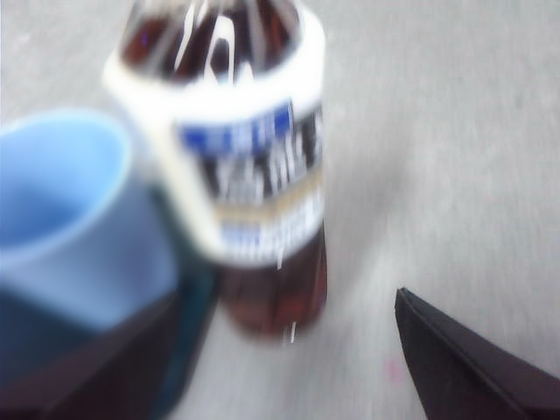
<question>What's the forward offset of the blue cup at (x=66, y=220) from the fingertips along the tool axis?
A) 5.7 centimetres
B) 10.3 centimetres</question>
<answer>B</answer>
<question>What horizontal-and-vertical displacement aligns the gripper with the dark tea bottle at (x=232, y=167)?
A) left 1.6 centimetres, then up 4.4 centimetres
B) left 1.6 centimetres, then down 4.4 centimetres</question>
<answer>A</answer>
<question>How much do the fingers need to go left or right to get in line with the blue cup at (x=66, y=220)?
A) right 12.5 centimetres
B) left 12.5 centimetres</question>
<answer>B</answer>
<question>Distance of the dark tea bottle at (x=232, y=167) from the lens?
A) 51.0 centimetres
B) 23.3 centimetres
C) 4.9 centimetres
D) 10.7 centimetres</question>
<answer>D</answer>
